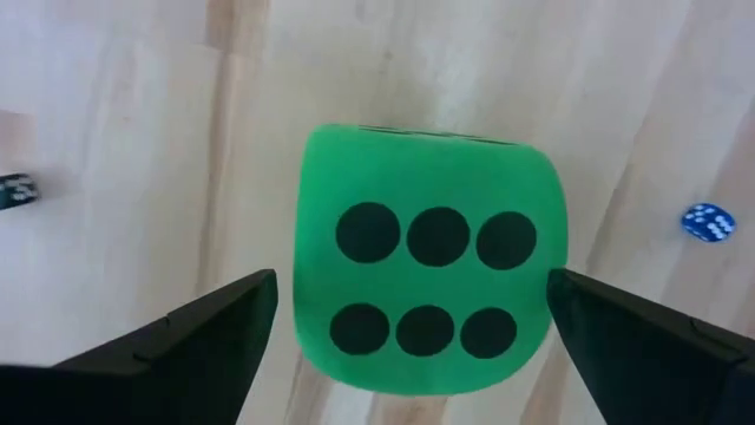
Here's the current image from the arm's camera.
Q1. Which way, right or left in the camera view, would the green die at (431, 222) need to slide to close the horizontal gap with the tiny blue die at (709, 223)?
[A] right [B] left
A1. [A]

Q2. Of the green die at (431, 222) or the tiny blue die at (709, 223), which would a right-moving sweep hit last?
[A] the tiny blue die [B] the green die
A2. [A]

